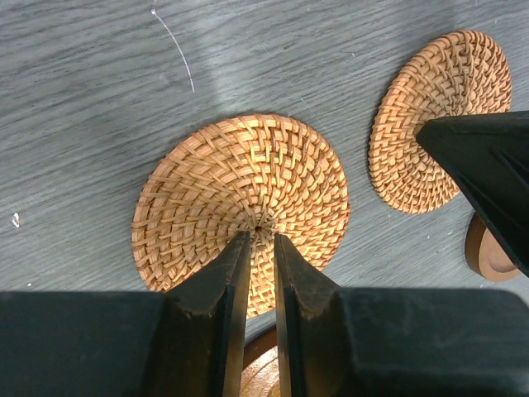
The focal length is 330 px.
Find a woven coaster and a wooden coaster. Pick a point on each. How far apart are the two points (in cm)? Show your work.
Woven coaster: at (458, 76), depth ≈ 16.2 cm
Wooden coaster: at (488, 258), depth ≈ 24.3 cm
Difference in the image plane ≈ 12.8 cm
Depth difference = 24.3 − 16.2 = 8.1 cm
Total distance = √(difference in the image plane² + depth difference²) = √(12.8² + 8.1²) = 15.1 cm
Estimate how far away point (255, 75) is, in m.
0.128
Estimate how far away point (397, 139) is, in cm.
16.4
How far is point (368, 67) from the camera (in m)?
0.146
